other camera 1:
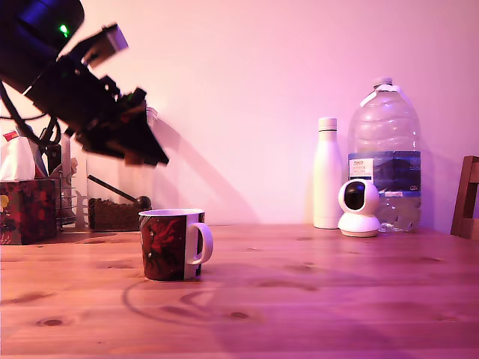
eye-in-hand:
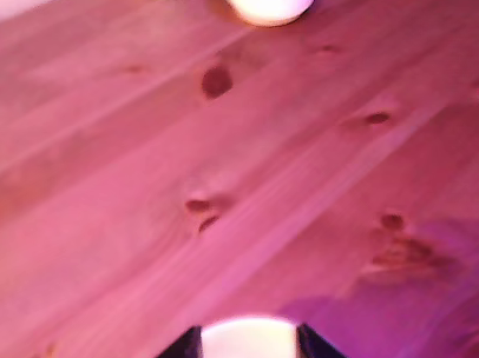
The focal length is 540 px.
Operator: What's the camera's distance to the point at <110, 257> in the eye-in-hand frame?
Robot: ~329 mm.
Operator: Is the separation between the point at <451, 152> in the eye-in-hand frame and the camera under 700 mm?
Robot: Yes.
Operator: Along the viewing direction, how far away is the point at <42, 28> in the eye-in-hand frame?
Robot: ~502 mm.
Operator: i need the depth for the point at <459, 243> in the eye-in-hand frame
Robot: ~344 mm.
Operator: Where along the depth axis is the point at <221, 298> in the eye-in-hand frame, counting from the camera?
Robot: ~312 mm.
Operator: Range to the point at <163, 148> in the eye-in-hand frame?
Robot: ~397 mm.
